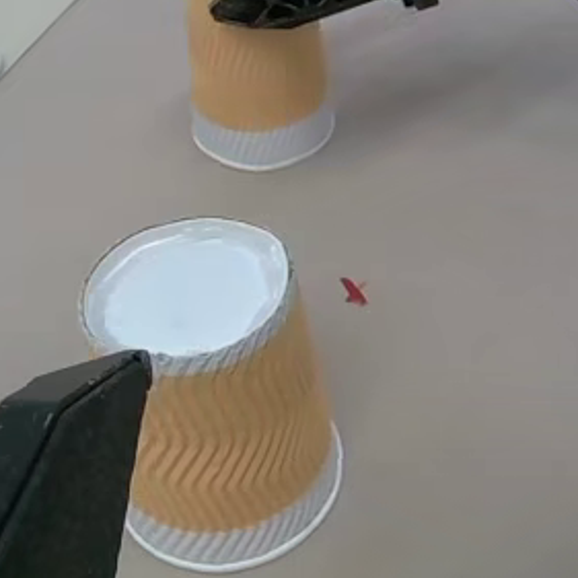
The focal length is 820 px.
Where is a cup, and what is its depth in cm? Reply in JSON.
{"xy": [239, 451], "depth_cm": 20.1}
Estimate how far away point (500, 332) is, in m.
0.294
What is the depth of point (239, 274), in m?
0.198
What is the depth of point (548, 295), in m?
0.306
